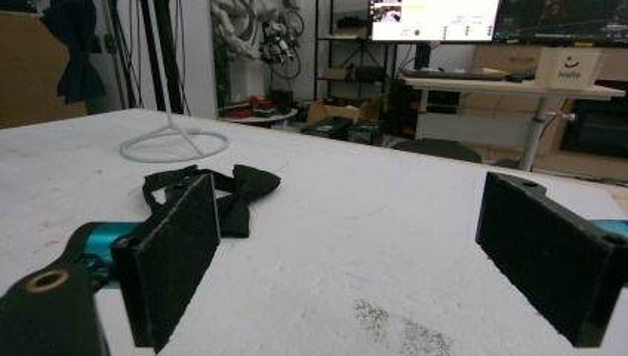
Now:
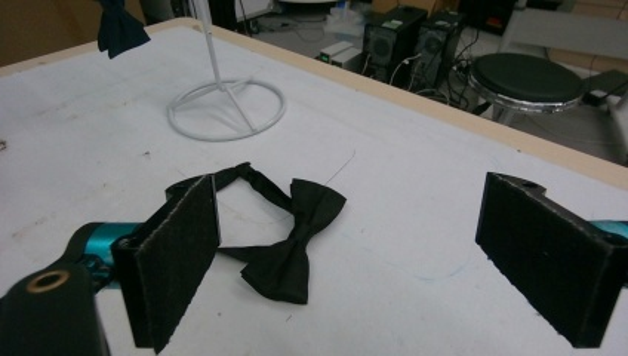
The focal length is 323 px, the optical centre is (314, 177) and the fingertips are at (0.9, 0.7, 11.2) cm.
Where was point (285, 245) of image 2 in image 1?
[229, 198]
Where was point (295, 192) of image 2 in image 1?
[236, 172]
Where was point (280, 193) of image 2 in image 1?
[224, 177]
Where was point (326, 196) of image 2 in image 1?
[263, 175]
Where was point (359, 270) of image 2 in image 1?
[294, 218]
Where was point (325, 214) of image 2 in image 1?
[262, 184]
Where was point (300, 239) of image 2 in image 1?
[241, 195]
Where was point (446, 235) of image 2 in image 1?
[365, 196]
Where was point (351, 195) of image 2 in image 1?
[286, 182]
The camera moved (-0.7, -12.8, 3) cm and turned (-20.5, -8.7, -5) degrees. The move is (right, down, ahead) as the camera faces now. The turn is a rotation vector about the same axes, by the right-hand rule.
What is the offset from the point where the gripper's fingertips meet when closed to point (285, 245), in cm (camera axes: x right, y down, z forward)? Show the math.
In image 1: (229, 198)
Lens distortion: small
Without the rotation = (229, 198) rotated by (20.5, 8.7, 5) degrees = (281, 75)
Disparity in y = 75 − 245 = -170 px
Pixels from centre = 75 − 177 = -102 px
Depth = (focal length × move down − pixels from centre × move ahead) / disparity = (323 × (-12.8) − (-102) × 3) / (-170) = (-4134.4 − (-306)) / (-170) = -3828.4 / (-170) = 22.5 cm
Right of the camera = (x − centre x) × depth / focal length = (285 − 314) × 22.5 / 323 = -2.0 cm
Down from the camera = (y − centre y) × depth / focal length = (245 − 177) × 22.5 / 323 = 4.7 cm
Offset = (right, down, depth) − fingertips = (-2.0, 4.7, 22.5) − (0.9, 0.7, 11.2) = (-2.9, 4.0, 11.3) cm
Would closing now pinch that exact spot? no
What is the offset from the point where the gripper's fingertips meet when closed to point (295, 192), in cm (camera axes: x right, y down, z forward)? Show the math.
In image 1: (236, 172)
Lens distortion: small
Without the rotation = (236, 172) rotated by (20.5, 8.7, 5) degrees = (289, 47)
Disparity in y = 47 − 192 = -145 px
Pixels from centre = 47 − 177 = -130 px
Depth = (focal length × move down − pixels from centre × move ahead) / disparity = (323 × (-12.8) − (-130) × 3) / (-145) = (-4134.4 − (-390)) / (-145) = -3744.4 / (-145) = 25.8 cm
Right of the camera = (x − centre x) × depth / focal length = (295 − 314) × 25.8 / 323 = -1.5 cm
Down from the camera = (y − centre y) × depth / focal length = (192 − 177) × 25.8 / 323 = 1.2 cm
Offset = (right, down, depth) − fingertips = (-1.5, 1.2, 25.8) − (0.9, 0.7, 11.2) = (-2.4, 0.5, 14.6) cm
Would closing now pinch that exact spot? no
